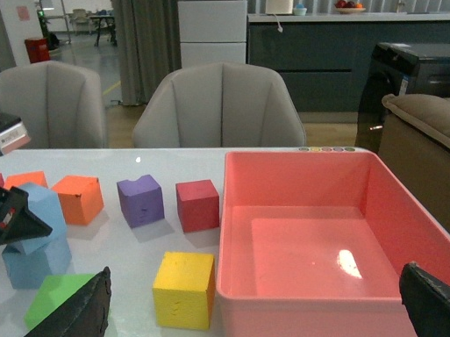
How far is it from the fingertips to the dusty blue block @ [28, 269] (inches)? about 16.8 inches
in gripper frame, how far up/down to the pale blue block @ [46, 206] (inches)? 6.0 inches down
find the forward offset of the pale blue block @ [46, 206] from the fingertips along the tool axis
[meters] about 0.285 meters
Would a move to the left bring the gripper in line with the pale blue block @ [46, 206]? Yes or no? yes
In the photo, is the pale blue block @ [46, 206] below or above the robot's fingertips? above
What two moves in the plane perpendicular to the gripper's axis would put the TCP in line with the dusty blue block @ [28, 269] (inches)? 9.6 inches left, then 9.2 inches down
